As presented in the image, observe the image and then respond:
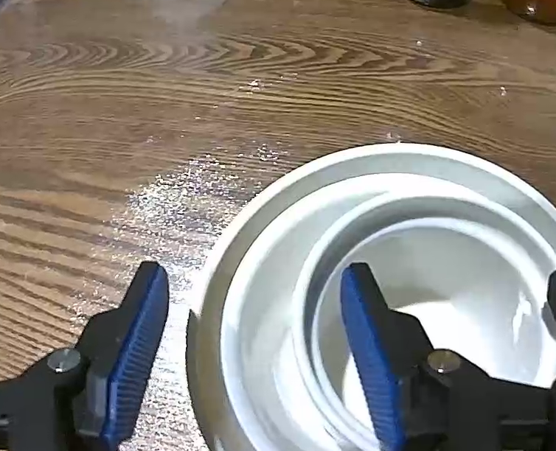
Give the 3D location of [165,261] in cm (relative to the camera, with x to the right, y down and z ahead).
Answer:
(-5.4, 1.8, 21.4)

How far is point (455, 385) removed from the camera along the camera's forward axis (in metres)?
0.073

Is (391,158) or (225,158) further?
(225,158)

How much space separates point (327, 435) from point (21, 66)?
1.114 feet

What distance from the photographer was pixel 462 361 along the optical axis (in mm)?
79

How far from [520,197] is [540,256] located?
0.101 feet

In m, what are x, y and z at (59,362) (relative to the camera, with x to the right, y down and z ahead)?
(-0.041, 0.028, 0.077)

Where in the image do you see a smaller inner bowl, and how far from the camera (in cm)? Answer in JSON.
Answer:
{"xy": [436, 290], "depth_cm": 15.1}

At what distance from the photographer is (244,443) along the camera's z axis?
120 mm

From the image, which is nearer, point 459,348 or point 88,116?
point 459,348

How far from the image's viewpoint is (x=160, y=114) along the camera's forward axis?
26.2cm

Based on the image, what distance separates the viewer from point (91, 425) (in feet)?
0.226

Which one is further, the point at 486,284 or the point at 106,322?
the point at 486,284

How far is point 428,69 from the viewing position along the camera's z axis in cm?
26.5

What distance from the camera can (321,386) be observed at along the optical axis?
0.114 metres

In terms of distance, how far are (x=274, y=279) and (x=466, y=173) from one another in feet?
0.273

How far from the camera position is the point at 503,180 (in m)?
0.156

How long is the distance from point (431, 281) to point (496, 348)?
1.31 inches
